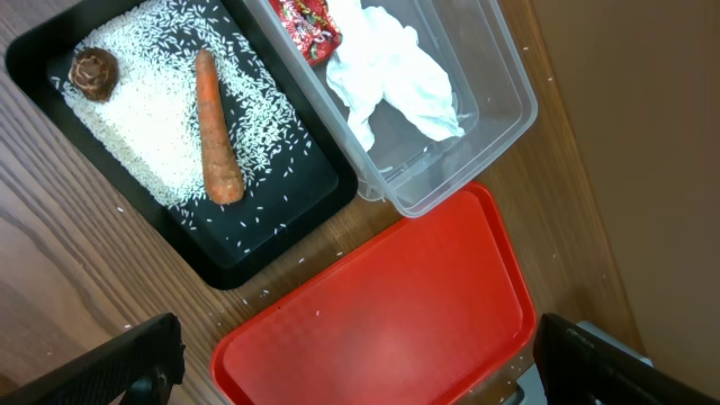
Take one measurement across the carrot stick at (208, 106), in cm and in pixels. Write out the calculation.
Physical span: about 14.2 cm
Endpoints: (198, 53), (228, 203)
Span in the image = sqrt((228 - 198)^2 + (203 - 53)^2) = 153 px
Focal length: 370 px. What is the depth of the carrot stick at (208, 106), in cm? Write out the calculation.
Distance = focal length * physical span / span in the image = 370 * 14.2 / 153 = 34.3 cm
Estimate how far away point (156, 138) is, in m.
0.346
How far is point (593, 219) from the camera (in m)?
0.582
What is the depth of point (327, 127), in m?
0.382
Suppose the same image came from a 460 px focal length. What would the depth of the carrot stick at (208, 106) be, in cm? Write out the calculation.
Distance = focal length * physical span / span in the image = 460 * 14.2 / 153 = 42.7 cm
